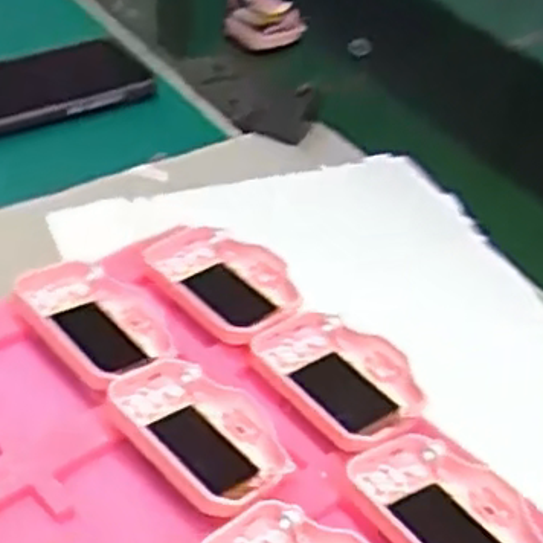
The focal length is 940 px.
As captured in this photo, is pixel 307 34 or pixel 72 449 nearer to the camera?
pixel 72 449

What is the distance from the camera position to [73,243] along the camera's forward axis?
22.74 inches

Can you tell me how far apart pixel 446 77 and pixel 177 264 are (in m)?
0.385

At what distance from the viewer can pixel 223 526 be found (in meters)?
0.377

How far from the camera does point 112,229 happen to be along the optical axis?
0.584 metres

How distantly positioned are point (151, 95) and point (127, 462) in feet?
1.101

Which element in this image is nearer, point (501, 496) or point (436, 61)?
point (501, 496)

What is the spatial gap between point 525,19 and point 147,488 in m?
0.743

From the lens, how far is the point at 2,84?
0.681 meters

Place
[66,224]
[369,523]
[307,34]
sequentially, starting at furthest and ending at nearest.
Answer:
1. [307,34]
2. [66,224]
3. [369,523]

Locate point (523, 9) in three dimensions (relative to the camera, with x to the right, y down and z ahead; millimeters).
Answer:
(246, -255, 1001)

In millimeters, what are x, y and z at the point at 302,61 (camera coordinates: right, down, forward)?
(24, -171, 808)

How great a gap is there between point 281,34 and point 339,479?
1.571 ft

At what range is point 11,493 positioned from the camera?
39.5 centimetres

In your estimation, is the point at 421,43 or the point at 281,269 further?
the point at 421,43

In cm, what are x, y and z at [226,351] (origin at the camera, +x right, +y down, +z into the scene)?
(-2.3, 4.1, 47.6)

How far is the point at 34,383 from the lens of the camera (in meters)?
0.442

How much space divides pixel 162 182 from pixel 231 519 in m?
0.274

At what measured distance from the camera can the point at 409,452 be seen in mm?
432

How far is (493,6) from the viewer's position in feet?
3.306

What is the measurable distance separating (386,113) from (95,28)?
244 millimetres

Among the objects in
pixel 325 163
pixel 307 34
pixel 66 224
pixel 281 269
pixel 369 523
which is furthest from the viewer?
pixel 307 34

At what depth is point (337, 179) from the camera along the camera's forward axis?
0.628 metres
